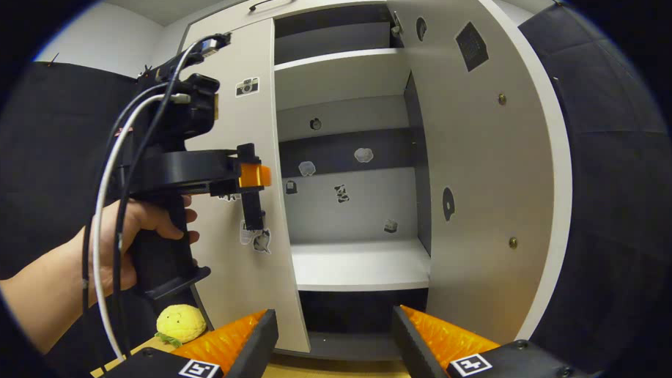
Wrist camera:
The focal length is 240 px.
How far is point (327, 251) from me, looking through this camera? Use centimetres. About 57.4 centimetres.
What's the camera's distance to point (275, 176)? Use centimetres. It's about 36.1 centimetres away.
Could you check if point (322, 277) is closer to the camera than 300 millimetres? nope
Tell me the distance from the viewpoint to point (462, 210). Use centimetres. That's 21.0 centimetres.
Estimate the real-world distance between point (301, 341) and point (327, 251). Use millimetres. I'd say 261 millimetres.
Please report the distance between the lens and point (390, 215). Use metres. I'd estimate 0.626 metres.
